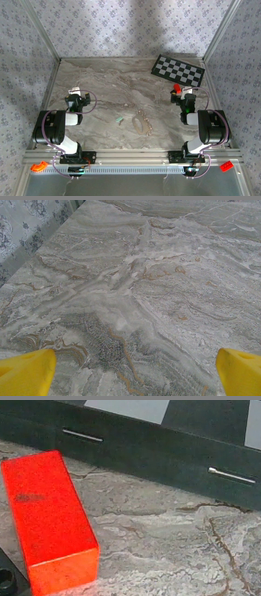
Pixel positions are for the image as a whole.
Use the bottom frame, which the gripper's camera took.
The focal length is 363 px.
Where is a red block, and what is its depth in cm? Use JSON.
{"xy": [47, 519], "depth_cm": 15.2}
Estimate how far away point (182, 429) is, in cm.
17.3
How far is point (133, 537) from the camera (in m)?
0.18
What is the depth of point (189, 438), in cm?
17.2
